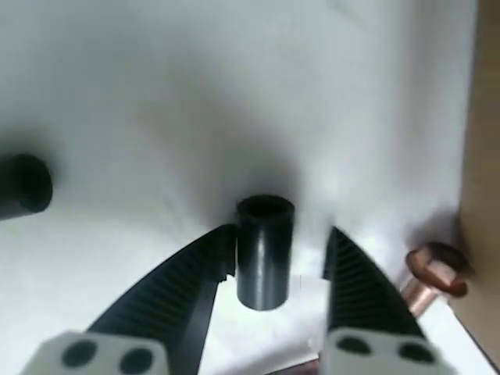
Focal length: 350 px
Give me the width of the black sleeve, please. (Unit: centimetres)
Answer:
2.0
Where along the depth axis is the copper bolt, counting from the camera, in centimetres?
Answer:
12.8
